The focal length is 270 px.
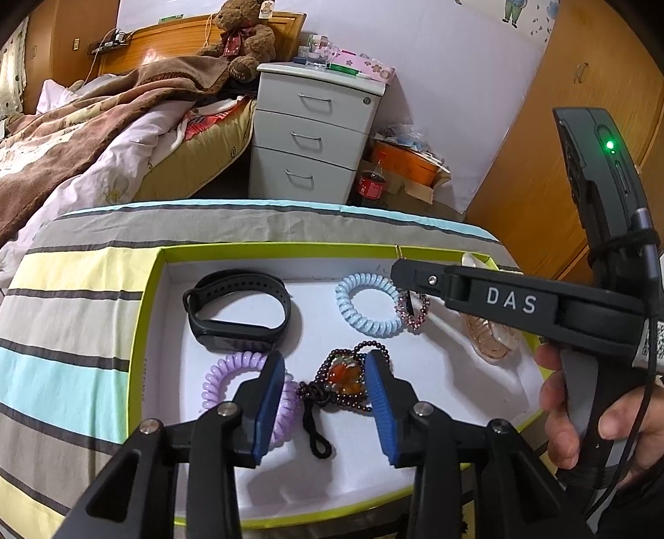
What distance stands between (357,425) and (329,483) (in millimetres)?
38

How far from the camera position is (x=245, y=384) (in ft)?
0.291

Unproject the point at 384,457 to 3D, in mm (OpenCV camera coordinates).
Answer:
(30, 104, 121)

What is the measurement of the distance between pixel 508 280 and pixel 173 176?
0.714m

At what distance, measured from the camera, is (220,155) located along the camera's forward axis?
2.372 feet

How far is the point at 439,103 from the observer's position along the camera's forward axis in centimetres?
100.0

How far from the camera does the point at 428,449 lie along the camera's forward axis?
0.181ft

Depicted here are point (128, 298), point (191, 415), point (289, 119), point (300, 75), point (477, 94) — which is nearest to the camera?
point (191, 415)

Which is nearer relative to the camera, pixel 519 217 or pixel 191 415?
pixel 191 415

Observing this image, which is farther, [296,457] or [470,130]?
[470,130]

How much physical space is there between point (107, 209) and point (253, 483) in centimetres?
27.5

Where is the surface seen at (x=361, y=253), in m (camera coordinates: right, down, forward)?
(0.021, -0.012, 0.192)

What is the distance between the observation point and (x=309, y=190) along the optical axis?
0.960m

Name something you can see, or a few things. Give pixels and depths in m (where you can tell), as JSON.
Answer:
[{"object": "tray", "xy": [151, 294], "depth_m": 0.127}, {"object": "dark bead bracelet", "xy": [345, 381]}, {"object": "purple coil tie", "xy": [223, 381]}, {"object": "blue coil tie", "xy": [366, 311]}]

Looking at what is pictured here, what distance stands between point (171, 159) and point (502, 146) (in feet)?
4.438

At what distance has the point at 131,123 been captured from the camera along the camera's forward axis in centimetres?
41.7

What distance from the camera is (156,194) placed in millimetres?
521

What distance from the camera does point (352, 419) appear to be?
134mm
